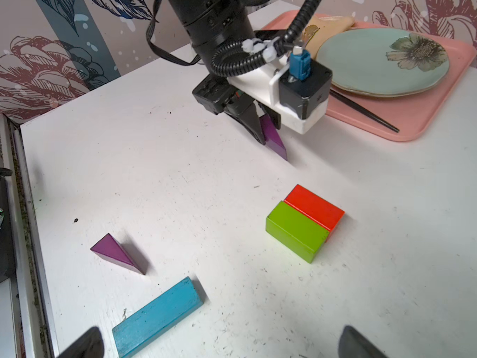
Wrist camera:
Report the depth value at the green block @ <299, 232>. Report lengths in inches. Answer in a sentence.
The estimated depth of the green block @ <299, 232> from the camera is 9.8 inches.
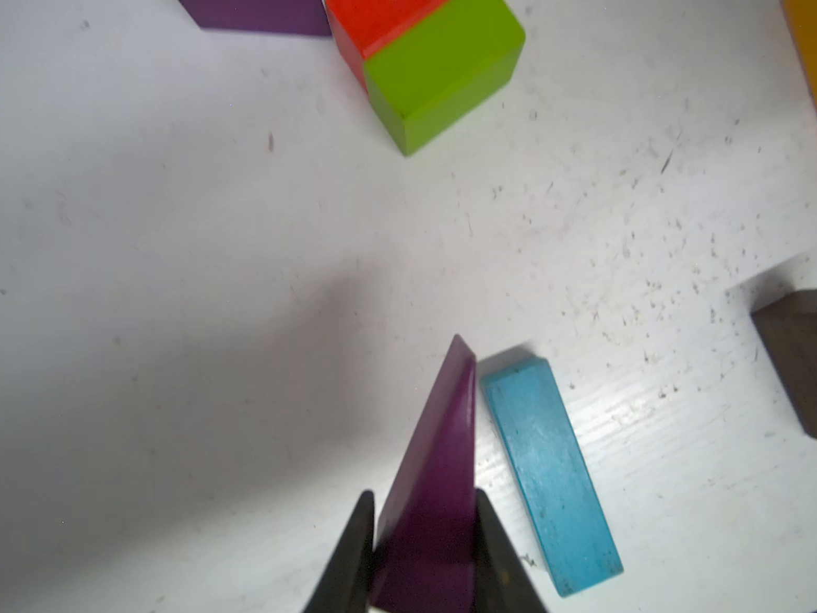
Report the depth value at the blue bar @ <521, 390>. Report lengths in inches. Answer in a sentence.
The estimated depth of the blue bar @ <521, 390> from the camera is 5.9 inches.
